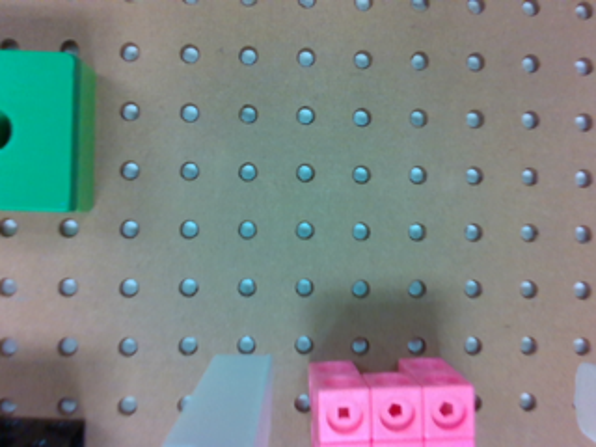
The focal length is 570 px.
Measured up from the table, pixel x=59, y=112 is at 30mm.
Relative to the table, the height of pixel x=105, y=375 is 0mm.
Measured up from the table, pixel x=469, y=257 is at 0mm.
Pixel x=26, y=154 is 30mm above the table.
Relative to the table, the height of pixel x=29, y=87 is 30mm.
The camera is 251mm above the table.
